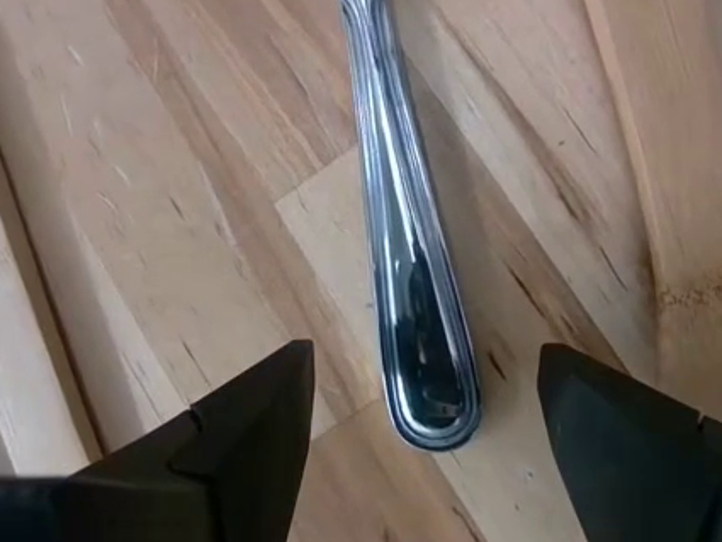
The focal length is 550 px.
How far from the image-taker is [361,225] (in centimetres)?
12.3

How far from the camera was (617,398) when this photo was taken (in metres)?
0.078

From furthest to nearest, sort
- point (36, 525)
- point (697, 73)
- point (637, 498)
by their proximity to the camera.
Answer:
1. point (697, 73)
2. point (637, 498)
3. point (36, 525)

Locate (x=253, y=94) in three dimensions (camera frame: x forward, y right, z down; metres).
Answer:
(0.130, -0.025, -0.041)

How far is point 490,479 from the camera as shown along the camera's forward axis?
0.375 feet

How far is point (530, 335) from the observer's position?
11.3 cm

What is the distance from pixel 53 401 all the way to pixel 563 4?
0.482 ft

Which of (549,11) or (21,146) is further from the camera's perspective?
(21,146)

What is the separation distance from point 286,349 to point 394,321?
2.6cm

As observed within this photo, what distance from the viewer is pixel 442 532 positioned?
0.116 metres

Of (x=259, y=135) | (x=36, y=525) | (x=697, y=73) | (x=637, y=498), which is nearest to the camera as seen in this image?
(x=36, y=525)

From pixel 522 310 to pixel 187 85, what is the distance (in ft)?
0.308

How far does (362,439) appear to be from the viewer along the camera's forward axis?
121mm

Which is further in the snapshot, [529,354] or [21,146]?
[21,146]

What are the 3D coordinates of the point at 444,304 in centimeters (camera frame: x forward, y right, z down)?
(11.4, 1.7, 0.7)

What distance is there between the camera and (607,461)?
0.079 metres

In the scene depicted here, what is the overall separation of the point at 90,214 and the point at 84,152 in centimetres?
1.6

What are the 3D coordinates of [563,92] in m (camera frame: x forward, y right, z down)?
(0.114, 0.042, -0.037)

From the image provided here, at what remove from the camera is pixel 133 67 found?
0.138 metres

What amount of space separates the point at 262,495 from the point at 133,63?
11.1cm

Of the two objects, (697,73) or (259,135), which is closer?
(697,73)

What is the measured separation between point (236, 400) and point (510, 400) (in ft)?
0.199

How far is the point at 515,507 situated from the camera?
11.3 cm
